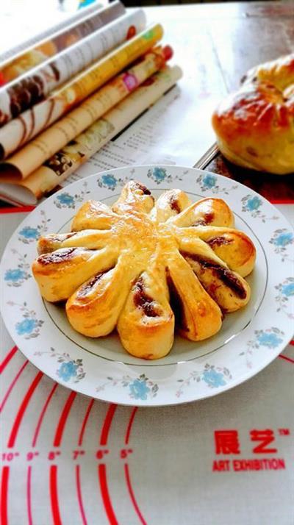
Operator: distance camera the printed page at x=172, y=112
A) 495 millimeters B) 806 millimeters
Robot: B
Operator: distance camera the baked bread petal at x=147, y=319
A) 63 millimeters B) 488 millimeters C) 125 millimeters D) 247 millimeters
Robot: B
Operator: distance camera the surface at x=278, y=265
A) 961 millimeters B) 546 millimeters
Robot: B
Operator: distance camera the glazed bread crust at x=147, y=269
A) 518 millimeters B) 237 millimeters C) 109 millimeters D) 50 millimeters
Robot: A
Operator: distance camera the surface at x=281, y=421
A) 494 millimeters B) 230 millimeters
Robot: A
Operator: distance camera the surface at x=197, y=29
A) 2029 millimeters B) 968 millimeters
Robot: B
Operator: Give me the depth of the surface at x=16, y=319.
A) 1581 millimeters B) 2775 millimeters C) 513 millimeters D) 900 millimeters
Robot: C
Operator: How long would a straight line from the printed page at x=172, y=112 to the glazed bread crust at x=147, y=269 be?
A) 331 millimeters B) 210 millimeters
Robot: A
